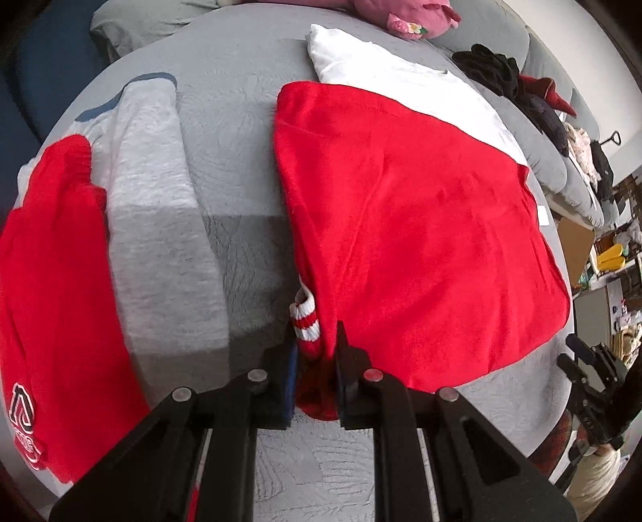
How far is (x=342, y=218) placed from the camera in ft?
0.402

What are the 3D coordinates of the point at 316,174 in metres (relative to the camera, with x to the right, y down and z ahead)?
(0.001, -0.048, 0.126)

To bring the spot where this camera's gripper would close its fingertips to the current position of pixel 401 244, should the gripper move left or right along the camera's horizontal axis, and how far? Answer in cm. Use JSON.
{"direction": "right", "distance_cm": 4.9}

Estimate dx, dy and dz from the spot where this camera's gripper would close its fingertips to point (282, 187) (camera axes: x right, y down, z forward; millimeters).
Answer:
(-18, -79, 4)

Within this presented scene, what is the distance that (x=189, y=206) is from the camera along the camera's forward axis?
0.115m

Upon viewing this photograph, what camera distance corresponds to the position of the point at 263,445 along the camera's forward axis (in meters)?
0.095

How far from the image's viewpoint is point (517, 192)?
0.185m

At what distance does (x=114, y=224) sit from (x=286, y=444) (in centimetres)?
13.9

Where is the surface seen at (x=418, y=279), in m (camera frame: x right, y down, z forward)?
(0.057, 0.008, 0.127)

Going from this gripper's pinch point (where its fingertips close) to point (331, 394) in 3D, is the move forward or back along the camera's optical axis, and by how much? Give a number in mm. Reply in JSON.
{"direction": "back", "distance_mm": 43}

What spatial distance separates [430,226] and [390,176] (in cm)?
4.2

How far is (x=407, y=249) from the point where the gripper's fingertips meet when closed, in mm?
68

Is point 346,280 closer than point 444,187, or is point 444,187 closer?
point 346,280

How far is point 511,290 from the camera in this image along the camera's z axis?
0.146m

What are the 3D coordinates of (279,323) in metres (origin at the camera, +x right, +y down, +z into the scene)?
(-0.017, 0.027, 0.113)

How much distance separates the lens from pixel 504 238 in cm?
16.2

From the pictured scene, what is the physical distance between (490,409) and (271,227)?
194 millimetres

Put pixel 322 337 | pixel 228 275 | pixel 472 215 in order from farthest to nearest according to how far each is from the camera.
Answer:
pixel 472 215 → pixel 228 275 → pixel 322 337

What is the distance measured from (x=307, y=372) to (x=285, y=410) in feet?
0.098

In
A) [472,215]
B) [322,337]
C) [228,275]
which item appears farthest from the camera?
[472,215]

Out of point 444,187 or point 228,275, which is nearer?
point 228,275

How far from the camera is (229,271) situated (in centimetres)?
11.6

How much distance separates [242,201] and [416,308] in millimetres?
111

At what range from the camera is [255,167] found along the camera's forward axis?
0.138 metres

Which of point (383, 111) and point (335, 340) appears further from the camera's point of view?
point (383, 111)

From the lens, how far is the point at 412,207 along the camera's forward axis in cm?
14.3

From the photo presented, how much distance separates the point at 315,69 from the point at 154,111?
0.157m
